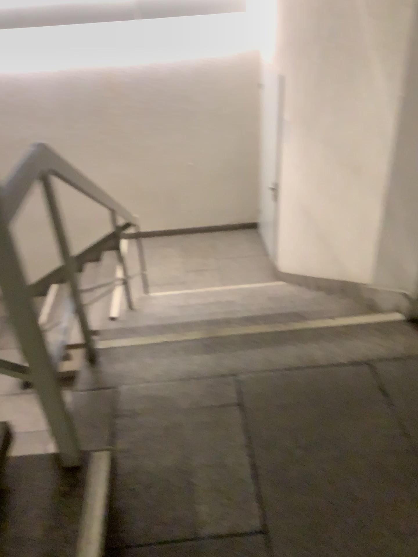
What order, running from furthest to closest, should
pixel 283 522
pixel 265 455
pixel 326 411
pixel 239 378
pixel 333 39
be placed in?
pixel 333 39
pixel 239 378
pixel 326 411
pixel 265 455
pixel 283 522

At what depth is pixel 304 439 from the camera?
1.65 meters

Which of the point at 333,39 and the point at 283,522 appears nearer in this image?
the point at 283,522

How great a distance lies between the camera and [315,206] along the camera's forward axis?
3.89m

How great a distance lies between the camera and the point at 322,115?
3697 mm

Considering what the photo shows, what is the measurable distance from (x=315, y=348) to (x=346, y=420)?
1.32ft

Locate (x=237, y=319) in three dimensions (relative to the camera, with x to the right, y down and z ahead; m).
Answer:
(0.16, 0.25, 2.49)

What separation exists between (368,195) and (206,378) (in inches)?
61.2

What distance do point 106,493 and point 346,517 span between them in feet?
2.40

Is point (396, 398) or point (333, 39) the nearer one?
point (396, 398)

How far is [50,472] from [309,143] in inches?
136

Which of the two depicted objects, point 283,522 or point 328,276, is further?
point 328,276

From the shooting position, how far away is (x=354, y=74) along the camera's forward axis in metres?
2.97

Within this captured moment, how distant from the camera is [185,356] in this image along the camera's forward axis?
2.07 m

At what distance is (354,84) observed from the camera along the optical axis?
2.96 meters

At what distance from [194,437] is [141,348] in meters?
0.60

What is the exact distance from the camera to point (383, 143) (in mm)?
2518

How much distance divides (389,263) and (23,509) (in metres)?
1.98

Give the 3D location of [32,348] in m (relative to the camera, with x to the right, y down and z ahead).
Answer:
(-0.44, 0.19, 1.17)

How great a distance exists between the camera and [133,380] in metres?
1.96

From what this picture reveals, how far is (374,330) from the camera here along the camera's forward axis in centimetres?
217

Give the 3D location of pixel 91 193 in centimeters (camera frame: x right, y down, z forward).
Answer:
(-52, -35, 208)

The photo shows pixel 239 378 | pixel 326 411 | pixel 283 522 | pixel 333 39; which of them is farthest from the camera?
pixel 333 39
